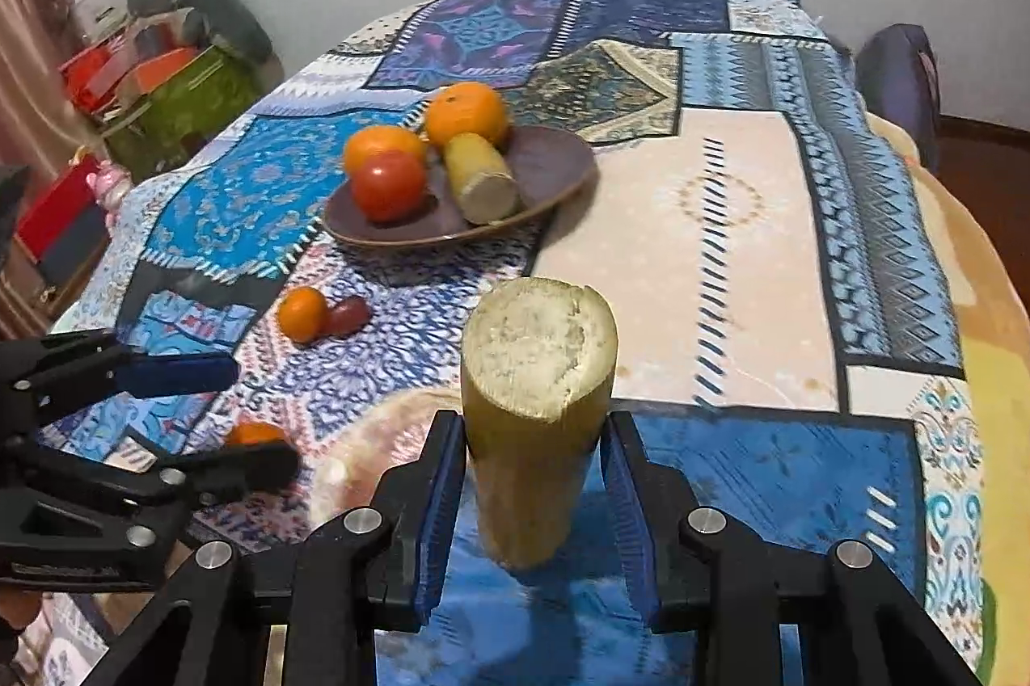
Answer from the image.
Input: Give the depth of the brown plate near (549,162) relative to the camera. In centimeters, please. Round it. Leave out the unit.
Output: 35
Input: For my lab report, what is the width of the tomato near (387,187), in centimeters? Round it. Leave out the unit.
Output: 5
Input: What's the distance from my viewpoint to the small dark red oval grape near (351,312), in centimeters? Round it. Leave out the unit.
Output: 28
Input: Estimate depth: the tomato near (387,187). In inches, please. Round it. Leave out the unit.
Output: 12
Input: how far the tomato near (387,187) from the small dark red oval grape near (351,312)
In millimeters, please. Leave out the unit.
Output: 85
